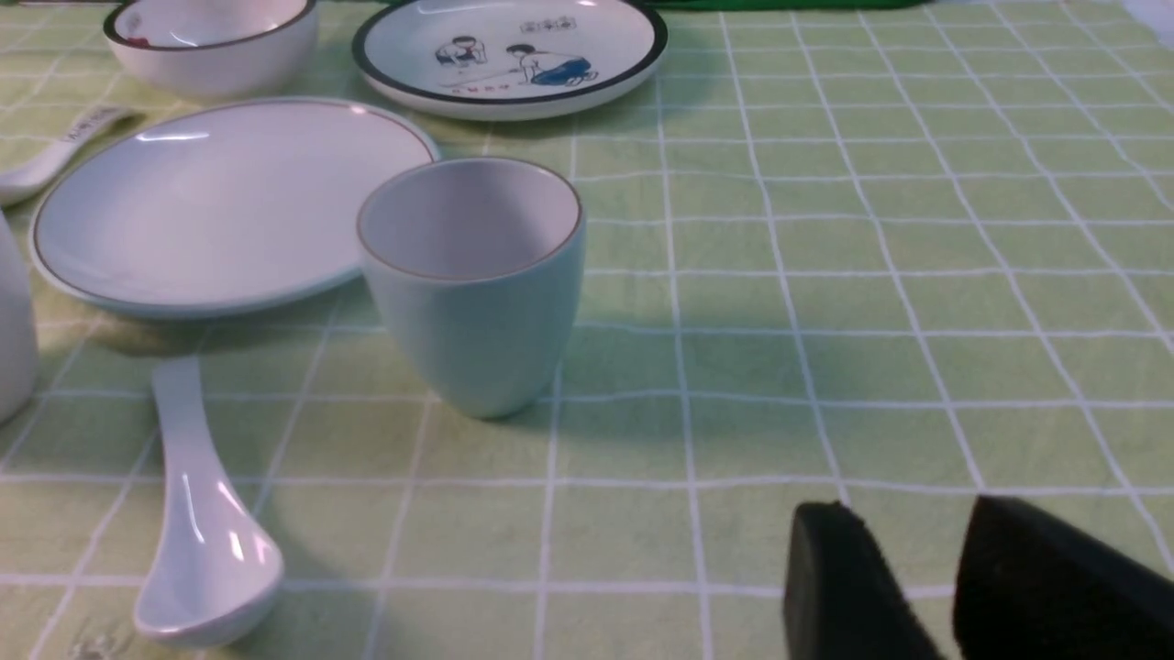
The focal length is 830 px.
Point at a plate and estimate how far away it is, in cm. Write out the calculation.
Location: (511, 60)
Edge pixels: (356, 60), (658, 60)
Size in pixels = 658 - 356 = 302 px
True size ≈ 17.8 cm
Depth = focal length · true size / size in pixels = 830 · 17.8 / 302 = 48.9 cm
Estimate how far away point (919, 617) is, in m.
0.250
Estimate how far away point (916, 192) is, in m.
0.420
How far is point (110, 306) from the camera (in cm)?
32.8
